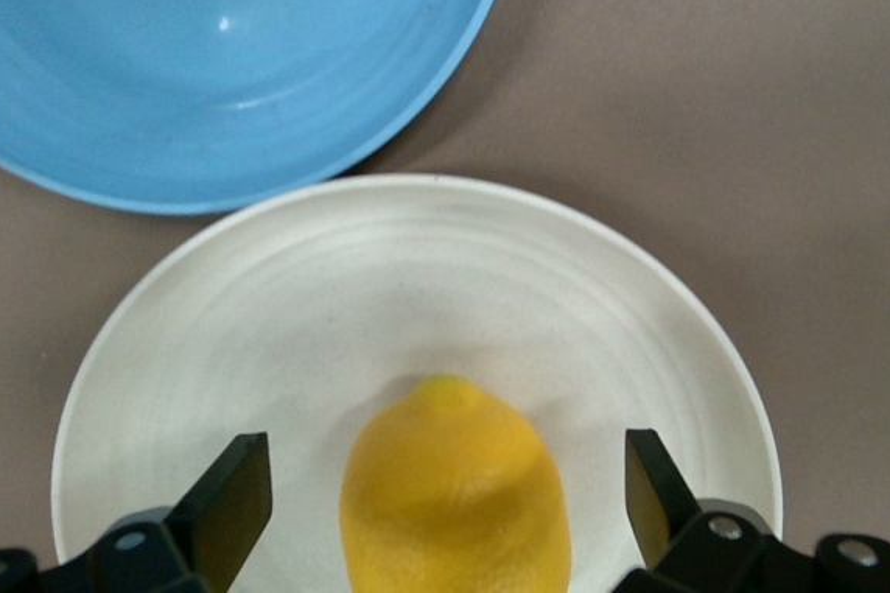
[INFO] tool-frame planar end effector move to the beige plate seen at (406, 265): left 1.4 cm / up 4.3 cm
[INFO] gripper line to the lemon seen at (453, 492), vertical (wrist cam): down 1.1 cm
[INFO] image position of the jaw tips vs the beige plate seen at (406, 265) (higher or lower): lower
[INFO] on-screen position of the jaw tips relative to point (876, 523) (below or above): above
